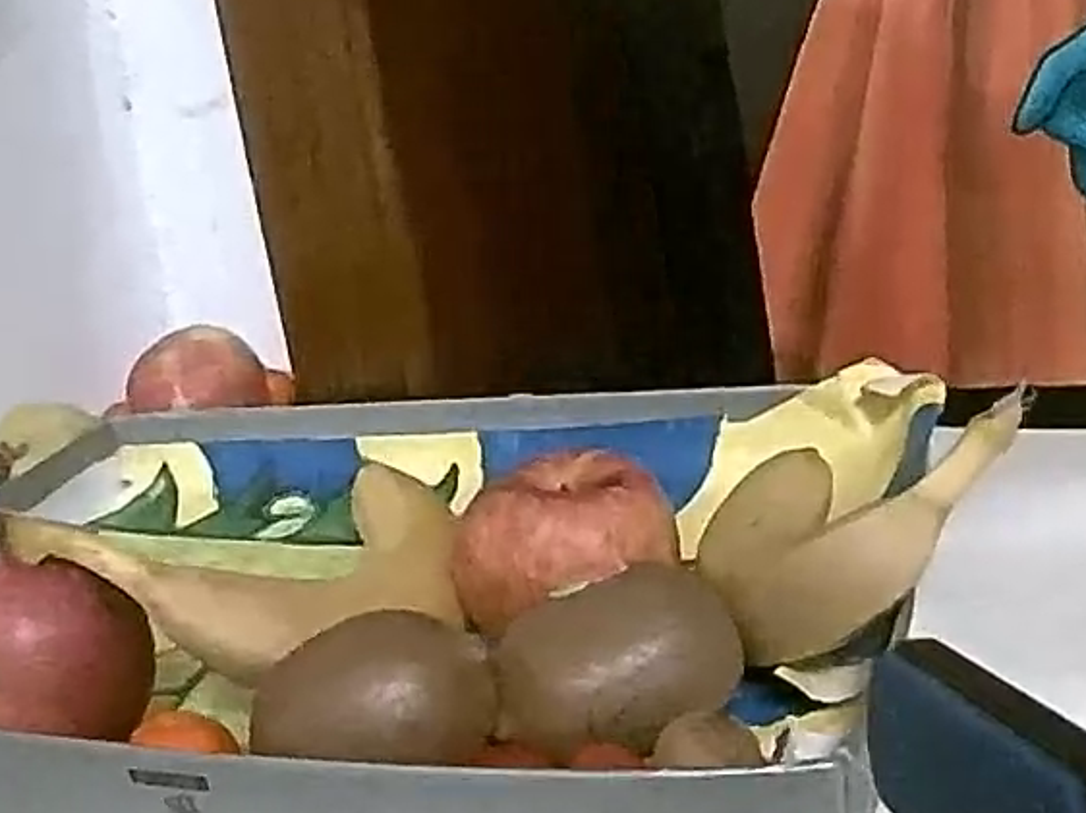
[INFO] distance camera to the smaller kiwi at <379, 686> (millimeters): 337
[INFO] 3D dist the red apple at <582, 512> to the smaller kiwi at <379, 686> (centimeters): 9.3
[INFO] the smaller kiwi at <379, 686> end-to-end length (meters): 0.058
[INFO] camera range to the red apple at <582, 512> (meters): 0.404
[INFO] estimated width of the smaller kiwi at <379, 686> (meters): 0.037
